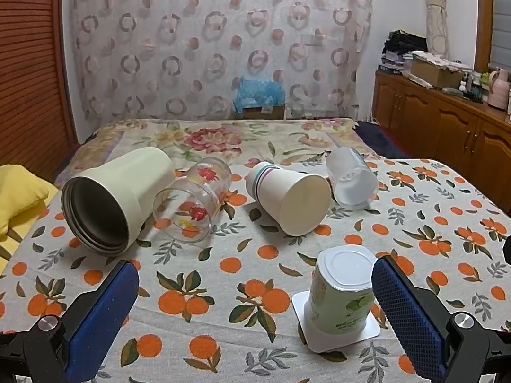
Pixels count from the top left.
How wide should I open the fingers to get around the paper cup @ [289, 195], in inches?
2.4 inches
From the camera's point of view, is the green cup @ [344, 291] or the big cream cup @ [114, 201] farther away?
The big cream cup
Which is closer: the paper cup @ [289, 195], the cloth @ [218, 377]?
The cloth
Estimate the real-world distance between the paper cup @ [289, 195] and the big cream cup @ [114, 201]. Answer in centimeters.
16.8 centimeters
